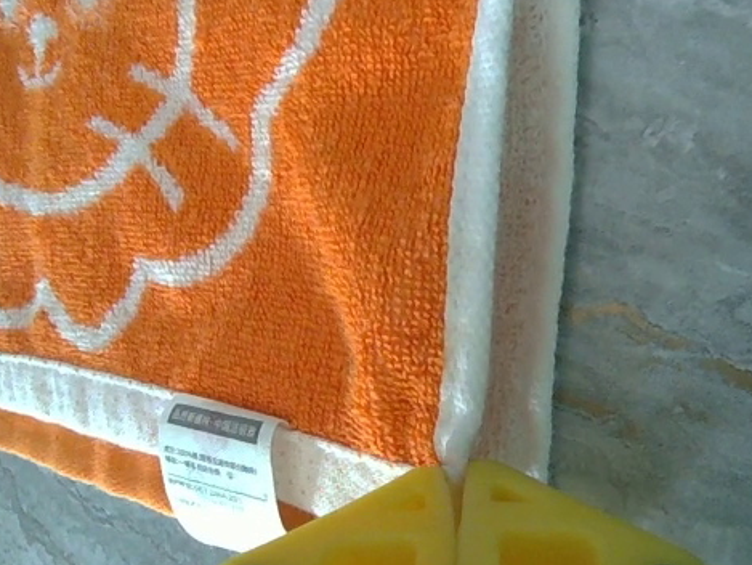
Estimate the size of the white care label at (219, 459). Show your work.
True size ≈ 3.0 cm
Opposite edges: (215, 405), (226, 549)
Size in pixels = √((226 − 215)² + (549 − 405)²) = 144 px
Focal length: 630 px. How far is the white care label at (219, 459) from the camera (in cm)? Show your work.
Distance from the camera = focal length × true size ÷ size in pixels = 630 × 3.0 ÷ 144 = 13.1 cm
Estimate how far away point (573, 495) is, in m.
0.10
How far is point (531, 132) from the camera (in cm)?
9.9
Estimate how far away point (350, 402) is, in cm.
11.1
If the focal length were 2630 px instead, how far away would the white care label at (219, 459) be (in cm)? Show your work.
Distance from the camera = focal length × true size ÷ size in pixels = 2630 × 3.0 ÷ 144 = 54.8 cm
